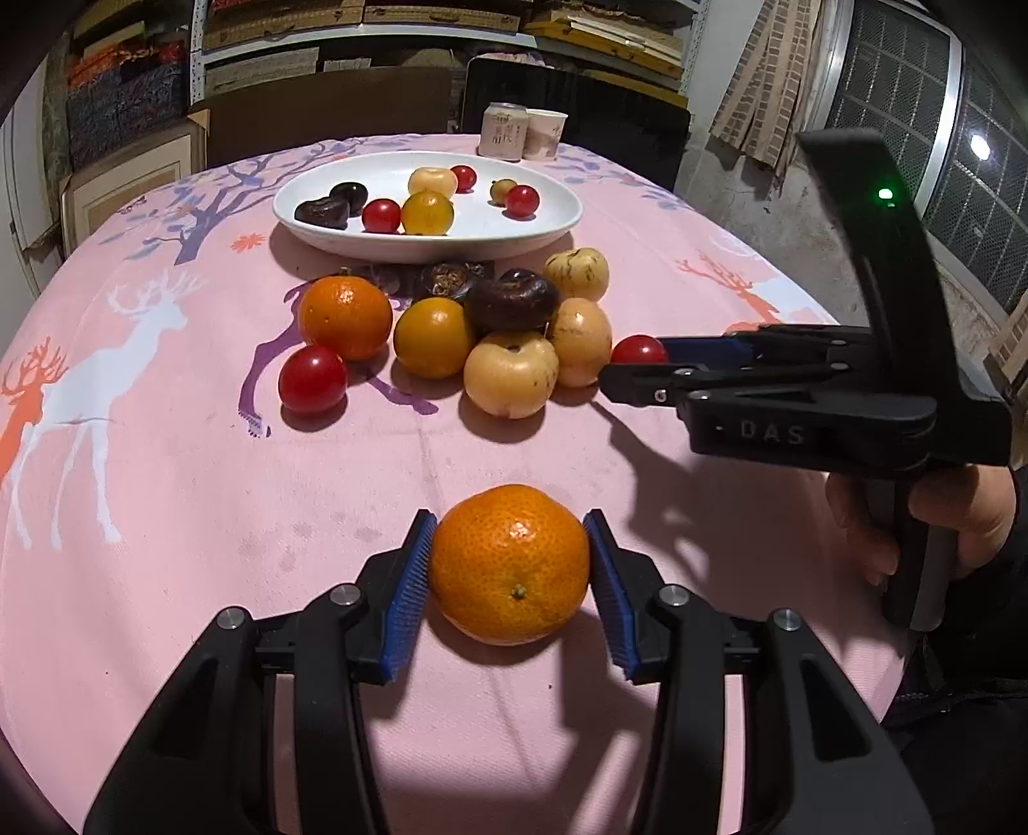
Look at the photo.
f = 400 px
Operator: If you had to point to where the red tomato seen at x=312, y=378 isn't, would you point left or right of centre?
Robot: right
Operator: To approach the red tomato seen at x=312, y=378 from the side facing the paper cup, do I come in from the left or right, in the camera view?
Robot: right
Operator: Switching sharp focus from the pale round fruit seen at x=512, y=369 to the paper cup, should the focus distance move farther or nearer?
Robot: farther
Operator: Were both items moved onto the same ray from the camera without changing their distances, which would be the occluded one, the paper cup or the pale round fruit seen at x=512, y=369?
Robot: the paper cup
